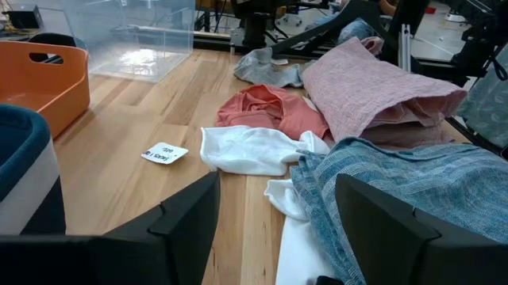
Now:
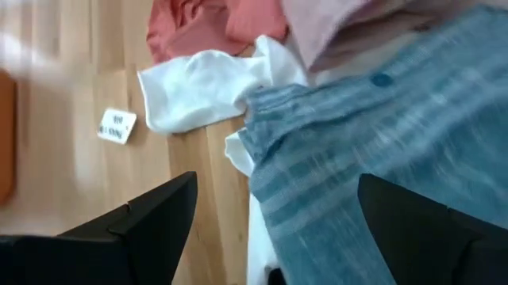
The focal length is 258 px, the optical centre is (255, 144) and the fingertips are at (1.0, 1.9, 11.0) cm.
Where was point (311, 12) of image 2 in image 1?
[352, 113]
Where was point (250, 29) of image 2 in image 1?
[298, 128]
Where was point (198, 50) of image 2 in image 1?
[258, 126]
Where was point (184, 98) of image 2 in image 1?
[235, 151]
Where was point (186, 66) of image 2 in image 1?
[246, 132]
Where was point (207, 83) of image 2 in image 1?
[260, 145]
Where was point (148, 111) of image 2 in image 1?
[203, 147]
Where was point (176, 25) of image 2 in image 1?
[244, 111]
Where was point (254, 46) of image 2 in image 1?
[299, 137]
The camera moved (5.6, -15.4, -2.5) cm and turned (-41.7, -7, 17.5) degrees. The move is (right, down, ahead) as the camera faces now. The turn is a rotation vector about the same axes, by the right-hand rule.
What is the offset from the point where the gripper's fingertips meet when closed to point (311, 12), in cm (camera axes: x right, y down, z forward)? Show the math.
Same point in image 1: (352, 113)
Lens distortion: small
Corrected for the turn = (352, 113) rotated by (41.7, 7, -17.5) degrees = (397, -228)
Parallax in y = -228 - 12 = -240 px
Pixels from centre = -228 - 144 = -372 px
Depth = (focal length × move down - pixels from centre × move ahead) / parallax = (258 × (-15.4) - (-372) × (-2.5)) / (-240) = (-3973.2 - 930) / (-240) = -4903.2 / (-240) = 20.4 cm
Right of the camera ≈ 4.4 cm
Down from the camera ≈ -10.6 cm
From the fingertips = (right, down, depth) - fingertips = (4.4, -10.6, 20.4) - (1.0, 1.9, 11.0) = (3.4, -12.5, 9.4) cm
Between the fingers? no
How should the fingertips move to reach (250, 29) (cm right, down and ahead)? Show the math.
Same point in image 1: (298, 128)
Lens distortion: small
Corrected for the turn = (298, 128) rotated by (41.7, 7, -17.5) degrees = (310, -147)
Parallax in y = -147 - 29 = -176 px
Pixels from centre = -147 - 144 = -291 px
Depth = (focal length × move down - pixels from centre × move ahead) / parallax = (258 × (-15.4) - (-291) × (-2.5)) / (-176) = (-3973.2 - 727.5) / (-176) = -4700.7 / (-176) = 26.7 cm
Right of the camera = (x - centre x) × depth / focal length = (250 - 255) × 26.7 / 258 = -0.5 cm
Down from the camera = (y - centre y) × depth / focal length = (29 - 144) × 26.7 / 258 = -11.9 cm
From the fingertips = (right, down, depth) - fingertips = (-0.5, -11.9, 26.7) - (1.0, 1.9, 11.0) = (-1.5, -13.8, 15.7) cm
Between the fingers? no
